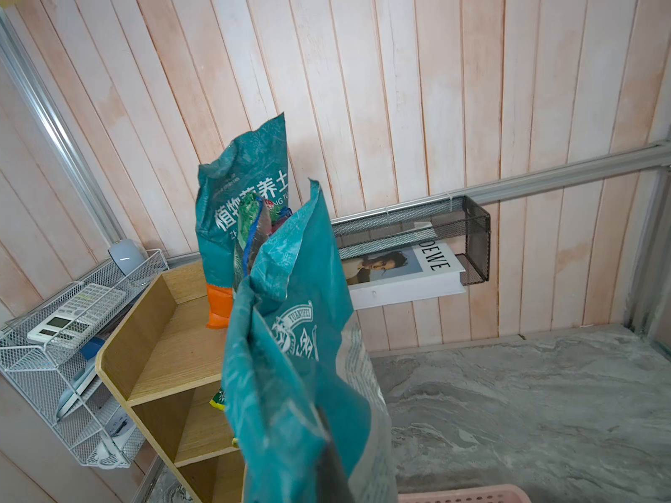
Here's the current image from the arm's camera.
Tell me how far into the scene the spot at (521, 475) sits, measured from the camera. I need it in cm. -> 50.7 centimetres
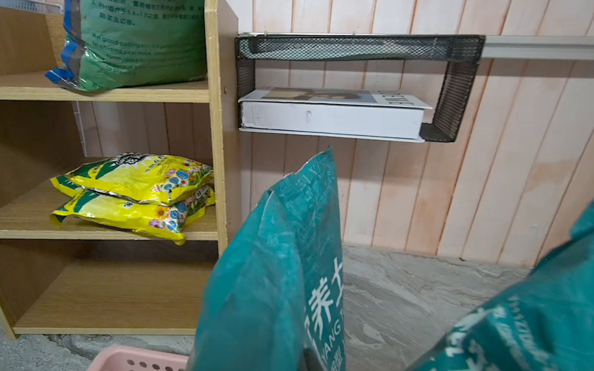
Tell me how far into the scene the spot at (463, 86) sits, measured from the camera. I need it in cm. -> 41.6 centimetres
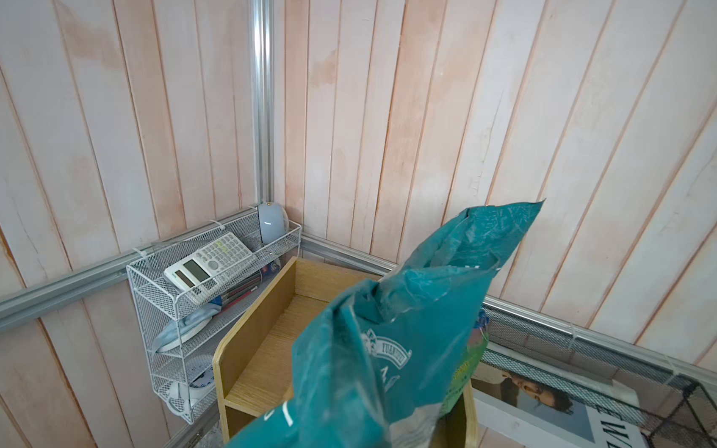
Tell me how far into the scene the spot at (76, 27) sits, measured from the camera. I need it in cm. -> 35.2 centimetres
